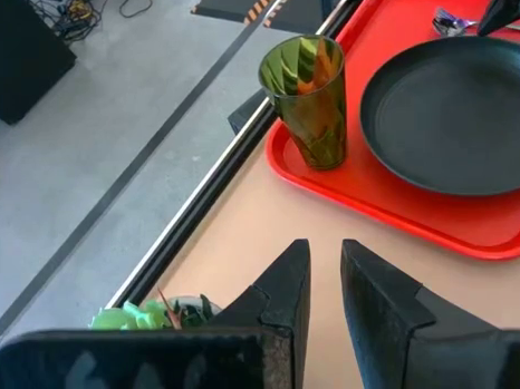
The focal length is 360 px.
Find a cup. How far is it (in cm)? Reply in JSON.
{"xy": [302, 80], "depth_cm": 43.7}
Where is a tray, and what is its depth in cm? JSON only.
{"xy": [491, 227], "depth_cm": 40.1}
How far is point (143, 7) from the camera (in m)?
2.681
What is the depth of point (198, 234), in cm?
49.8
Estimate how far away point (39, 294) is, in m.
1.598
